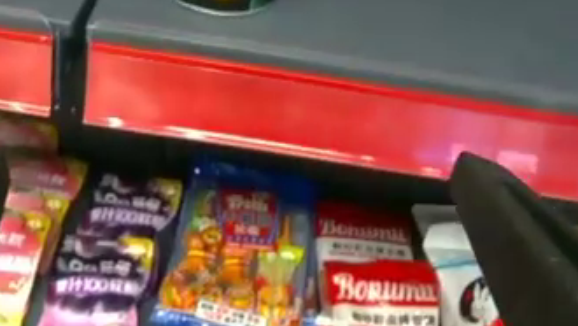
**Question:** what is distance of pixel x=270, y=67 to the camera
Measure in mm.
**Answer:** 273

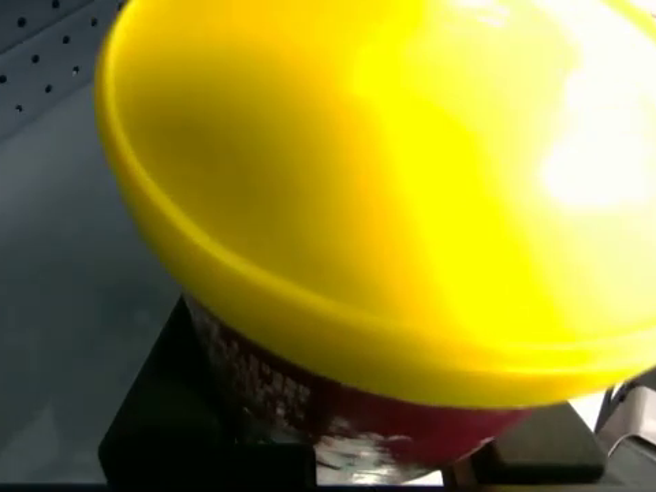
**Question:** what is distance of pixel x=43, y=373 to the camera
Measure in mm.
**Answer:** 218

